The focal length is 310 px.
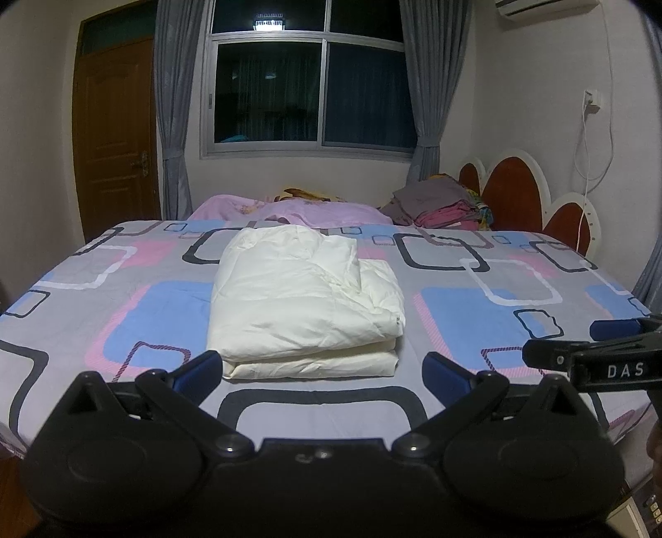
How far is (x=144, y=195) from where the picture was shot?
2039mm

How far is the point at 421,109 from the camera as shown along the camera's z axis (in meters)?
1.98

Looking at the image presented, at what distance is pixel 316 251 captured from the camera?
0.48 meters

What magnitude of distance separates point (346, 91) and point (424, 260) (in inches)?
72.09

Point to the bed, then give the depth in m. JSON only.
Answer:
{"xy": [517, 297], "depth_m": 0.624}

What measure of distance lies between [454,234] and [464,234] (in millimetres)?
47

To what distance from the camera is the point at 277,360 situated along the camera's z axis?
37.1 cm

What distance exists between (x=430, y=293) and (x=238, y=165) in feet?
6.40

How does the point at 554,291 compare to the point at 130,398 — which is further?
the point at 554,291

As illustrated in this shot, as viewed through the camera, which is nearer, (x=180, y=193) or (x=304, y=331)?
(x=304, y=331)

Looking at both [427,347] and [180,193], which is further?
[180,193]

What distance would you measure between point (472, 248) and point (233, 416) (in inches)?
33.14

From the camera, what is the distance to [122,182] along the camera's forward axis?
196.6cm

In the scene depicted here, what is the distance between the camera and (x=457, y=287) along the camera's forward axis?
657 millimetres

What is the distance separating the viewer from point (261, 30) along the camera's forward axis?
1.71m

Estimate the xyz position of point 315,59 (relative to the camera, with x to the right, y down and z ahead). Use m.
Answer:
(-0.071, -1.645, 1.872)

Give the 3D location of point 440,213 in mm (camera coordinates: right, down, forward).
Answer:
(697, -407, 1746)

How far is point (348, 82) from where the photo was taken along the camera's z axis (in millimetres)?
1972

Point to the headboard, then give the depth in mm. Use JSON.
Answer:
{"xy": [512, 194], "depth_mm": 1612}

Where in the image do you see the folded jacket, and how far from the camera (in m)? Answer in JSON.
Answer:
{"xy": [304, 297], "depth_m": 0.395}
